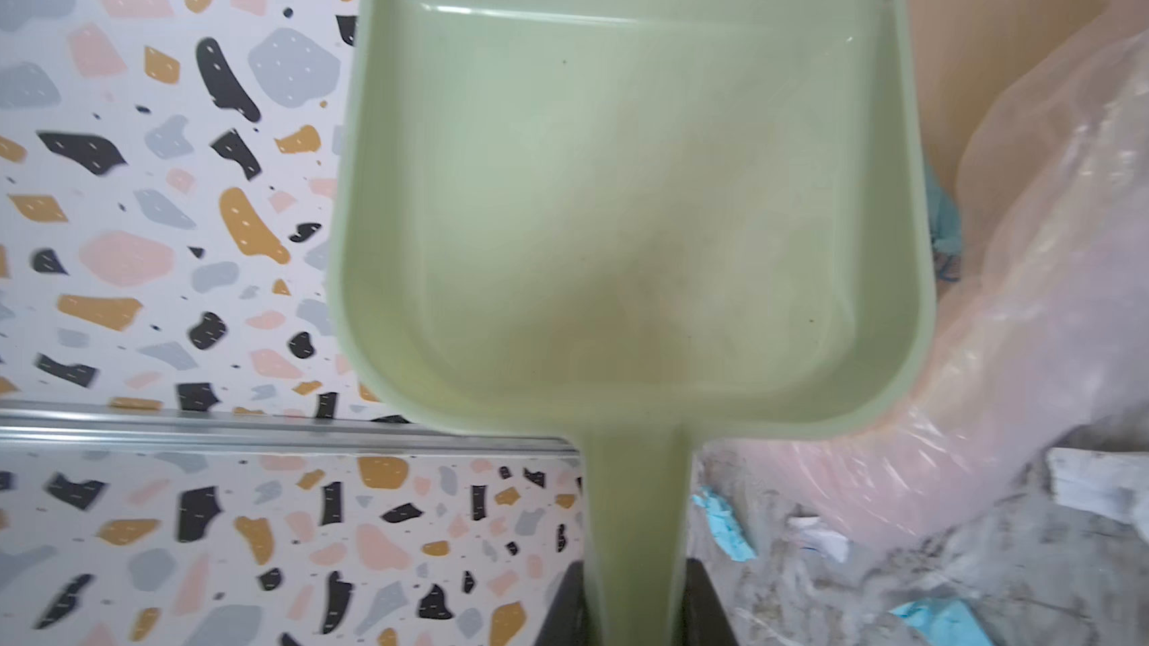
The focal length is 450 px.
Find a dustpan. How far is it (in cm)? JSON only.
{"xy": [622, 187], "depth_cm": 11.3}
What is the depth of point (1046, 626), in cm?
30.5
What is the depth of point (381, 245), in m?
0.099
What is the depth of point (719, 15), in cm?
11.8
